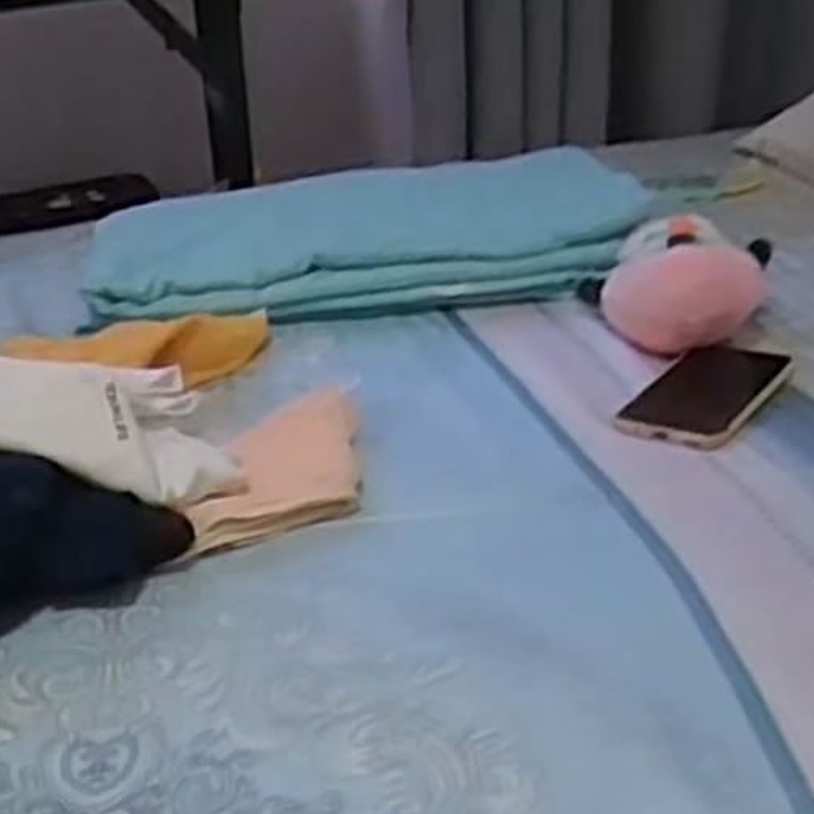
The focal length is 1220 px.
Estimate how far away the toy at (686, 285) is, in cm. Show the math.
Opposite edges: (576, 287), (764, 287)
Real size: about 14.3 cm
Apparent size = 764 - 576 = 188 px
Distance = focal length * real size / apparent size = 1220 * 14.3 / 188 = 92.8 cm
